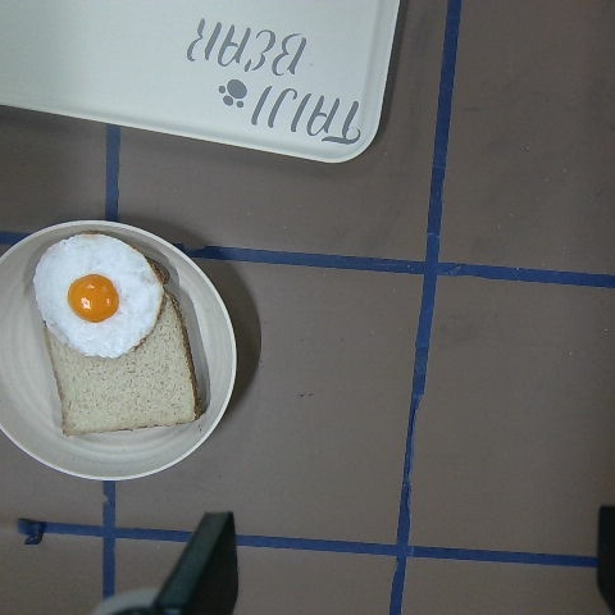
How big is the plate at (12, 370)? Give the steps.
Real size ≈ 19.8 cm
Edge pixels: (5, 253), (198, 446)
Size in pixels = √((198 − 5)² + (446 − 253)²) = 273 px
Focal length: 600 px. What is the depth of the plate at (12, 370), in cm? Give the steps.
Depth = focal length × real size ÷ size in pixels = 600 × 19.8 ÷ 273 = 43.5 cm
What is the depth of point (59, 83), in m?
0.43
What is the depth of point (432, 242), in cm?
45.9
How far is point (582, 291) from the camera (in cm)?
46.6
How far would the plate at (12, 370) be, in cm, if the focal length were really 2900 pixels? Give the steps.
Depth = focal length × real size ÷ size in pixels = 2900 × 19.8 ÷ 273 = 210.3 cm
